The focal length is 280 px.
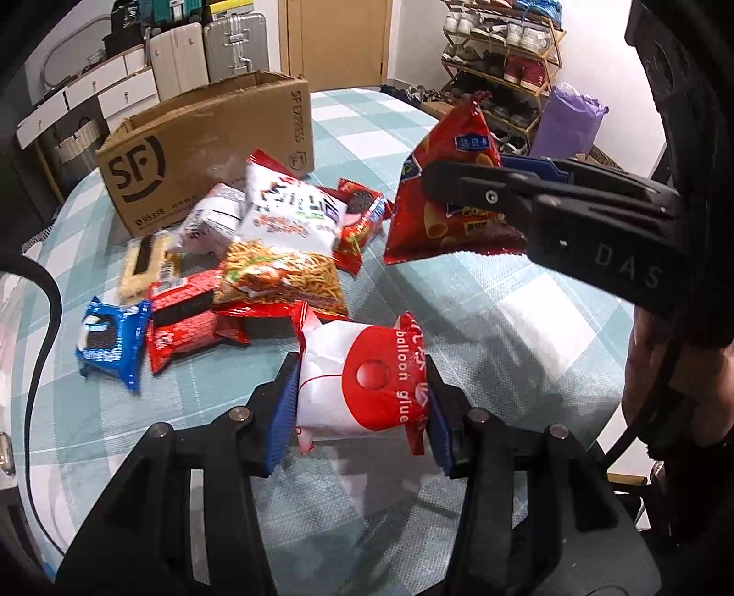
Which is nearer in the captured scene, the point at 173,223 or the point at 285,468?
the point at 285,468

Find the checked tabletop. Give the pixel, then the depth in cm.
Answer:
[527,321], 23.3 cm

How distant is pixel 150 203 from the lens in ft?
0.793

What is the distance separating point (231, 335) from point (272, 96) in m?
0.242

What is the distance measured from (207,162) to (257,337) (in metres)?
0.200

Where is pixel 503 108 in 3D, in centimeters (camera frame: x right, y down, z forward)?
(98.1, -123.2, 145.7)

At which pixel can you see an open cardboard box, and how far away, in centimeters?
(206, 151), 24.3 centimeters

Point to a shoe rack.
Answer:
(499, 60)

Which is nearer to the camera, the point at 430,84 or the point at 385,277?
the point at 385,277

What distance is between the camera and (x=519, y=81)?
3.917 feet

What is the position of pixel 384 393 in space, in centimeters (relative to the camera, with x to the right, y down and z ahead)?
(0.9, 3.6, 9.3)

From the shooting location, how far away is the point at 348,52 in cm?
203.3

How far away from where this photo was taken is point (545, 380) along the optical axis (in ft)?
0.646

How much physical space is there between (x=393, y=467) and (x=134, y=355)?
214 millimetres

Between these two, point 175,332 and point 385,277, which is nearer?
point 175,332

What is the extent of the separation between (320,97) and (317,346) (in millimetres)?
687

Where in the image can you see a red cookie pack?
(183, 321)

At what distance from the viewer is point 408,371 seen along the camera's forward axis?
0.097 m

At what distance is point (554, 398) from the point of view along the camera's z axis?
187 mm

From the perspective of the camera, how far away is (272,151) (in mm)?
290

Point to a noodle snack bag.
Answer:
(280, 274)

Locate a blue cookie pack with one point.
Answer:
[109, 344]

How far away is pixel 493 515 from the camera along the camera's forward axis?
0.130 ft
